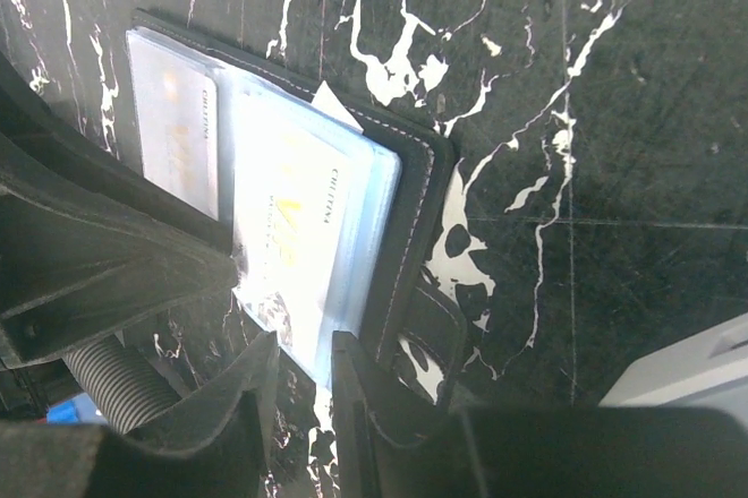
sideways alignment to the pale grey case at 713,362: Right 64 mm.
